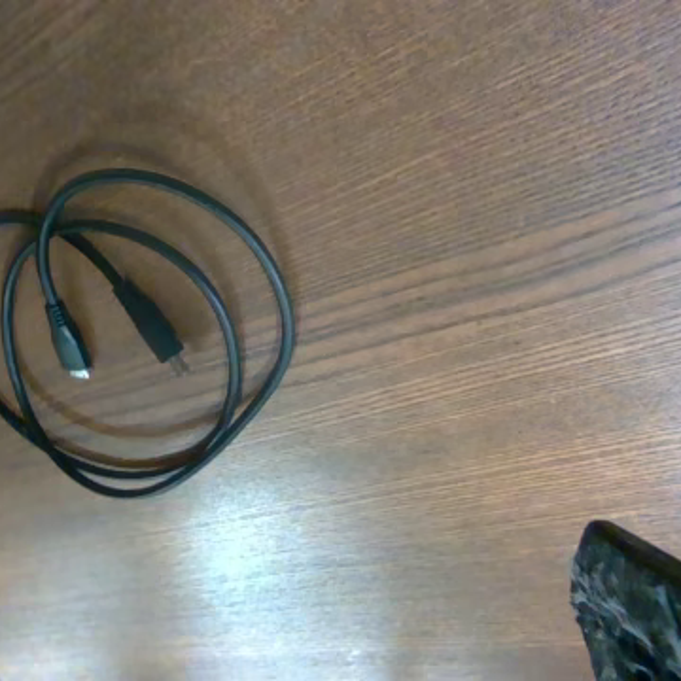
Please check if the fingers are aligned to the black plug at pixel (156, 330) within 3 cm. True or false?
false

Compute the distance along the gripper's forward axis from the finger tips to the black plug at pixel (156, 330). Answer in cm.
19.0

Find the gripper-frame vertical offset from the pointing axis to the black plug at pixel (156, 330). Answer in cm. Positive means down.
4.4

